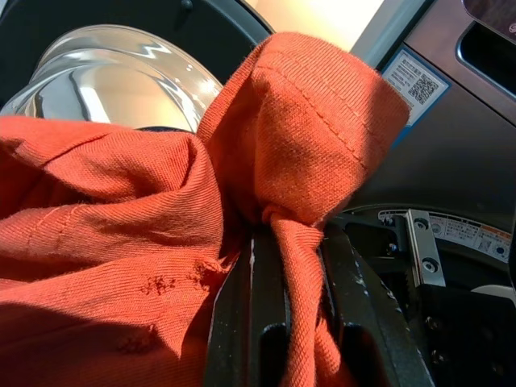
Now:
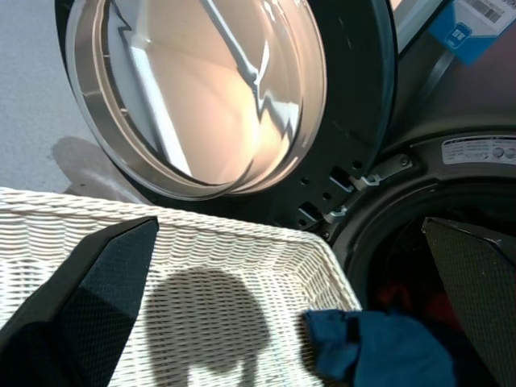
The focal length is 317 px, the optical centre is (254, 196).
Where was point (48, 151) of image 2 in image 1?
out of view
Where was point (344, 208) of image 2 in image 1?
hidden
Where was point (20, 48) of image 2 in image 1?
out of view
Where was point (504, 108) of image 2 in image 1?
[425, 189]
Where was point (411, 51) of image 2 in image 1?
hidden
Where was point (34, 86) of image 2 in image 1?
out of view
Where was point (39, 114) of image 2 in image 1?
out of view
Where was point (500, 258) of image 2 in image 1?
on the gripper
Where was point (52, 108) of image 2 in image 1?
out of view
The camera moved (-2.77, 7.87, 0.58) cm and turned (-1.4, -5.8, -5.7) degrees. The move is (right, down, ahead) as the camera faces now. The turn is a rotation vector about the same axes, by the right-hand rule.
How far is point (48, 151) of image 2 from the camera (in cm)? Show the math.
Same point in image 1: out of view, so can't triangulate
Depth: about 68.5 cm
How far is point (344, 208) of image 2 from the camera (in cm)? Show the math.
Same point in image 1: hidden, so can't triangulate
Depth: about 38.6 cm
